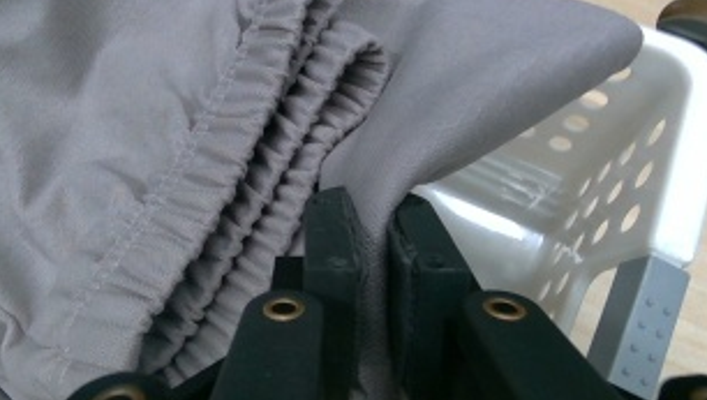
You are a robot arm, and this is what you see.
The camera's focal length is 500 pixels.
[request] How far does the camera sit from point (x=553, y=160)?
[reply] 0.218 m
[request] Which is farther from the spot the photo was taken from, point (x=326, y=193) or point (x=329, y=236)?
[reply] point (x=326, y=193)
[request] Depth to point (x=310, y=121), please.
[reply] 0.136 m
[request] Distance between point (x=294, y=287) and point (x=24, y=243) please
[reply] 0.123 m
